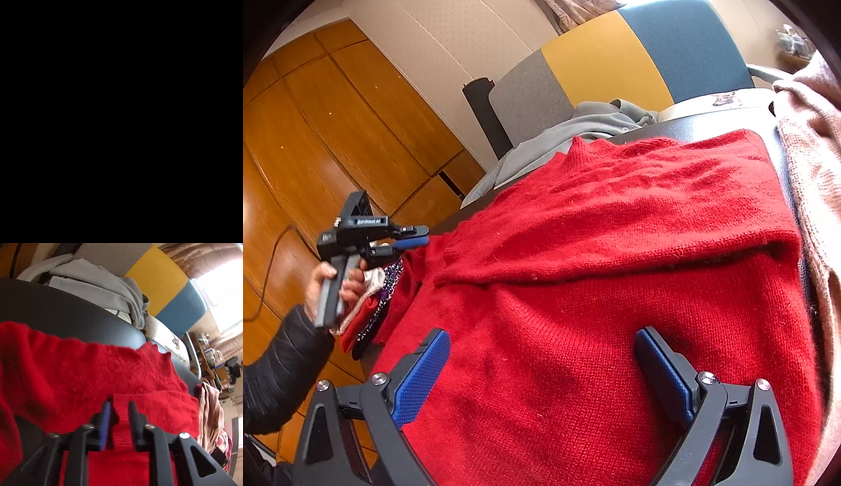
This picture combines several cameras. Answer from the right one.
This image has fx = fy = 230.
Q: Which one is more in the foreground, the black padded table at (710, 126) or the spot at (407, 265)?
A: black padded table at (710, 126)
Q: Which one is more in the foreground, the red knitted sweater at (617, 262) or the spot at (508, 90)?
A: red knitted sweater at (617, 262)
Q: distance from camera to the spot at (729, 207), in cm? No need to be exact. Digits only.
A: 11
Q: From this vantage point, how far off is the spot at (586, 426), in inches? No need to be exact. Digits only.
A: 3
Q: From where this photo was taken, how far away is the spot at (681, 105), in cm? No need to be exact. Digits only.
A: 48
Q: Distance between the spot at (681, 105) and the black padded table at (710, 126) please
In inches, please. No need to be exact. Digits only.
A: 18
